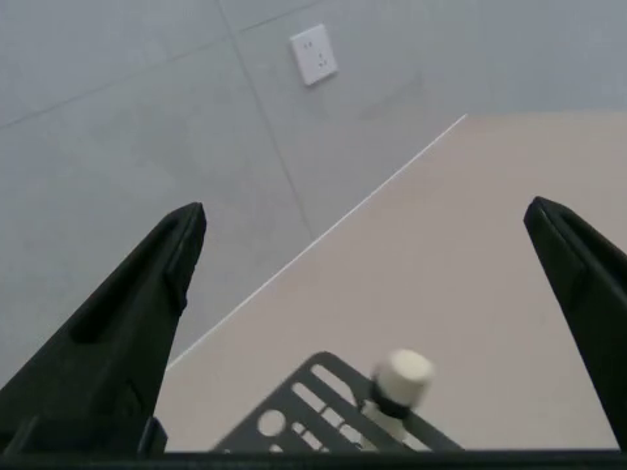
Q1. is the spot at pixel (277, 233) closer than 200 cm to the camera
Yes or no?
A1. Yes

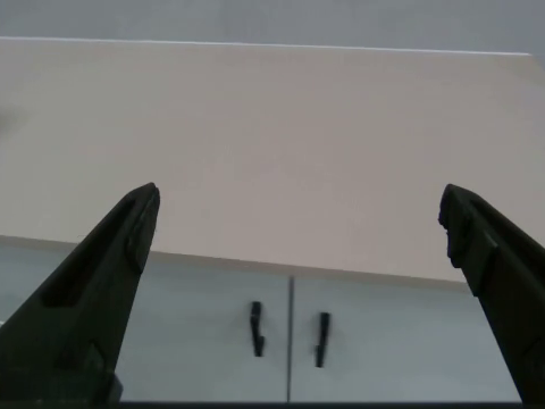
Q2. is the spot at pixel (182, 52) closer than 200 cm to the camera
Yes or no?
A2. Yes

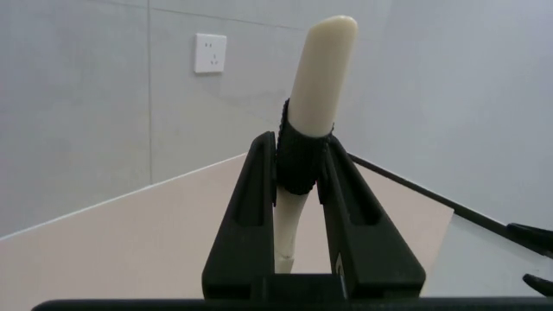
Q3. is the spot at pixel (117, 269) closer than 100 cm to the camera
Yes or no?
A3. Yes

